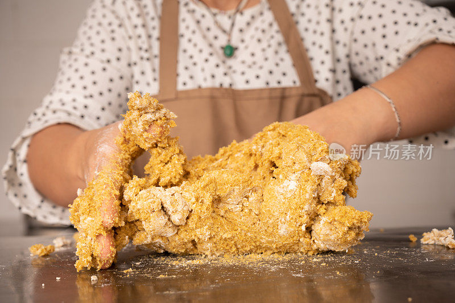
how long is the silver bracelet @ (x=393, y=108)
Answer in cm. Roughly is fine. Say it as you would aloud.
Seven centimetres.
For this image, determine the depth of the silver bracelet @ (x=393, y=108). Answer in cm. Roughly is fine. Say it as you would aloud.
Seventy-one centimetres.
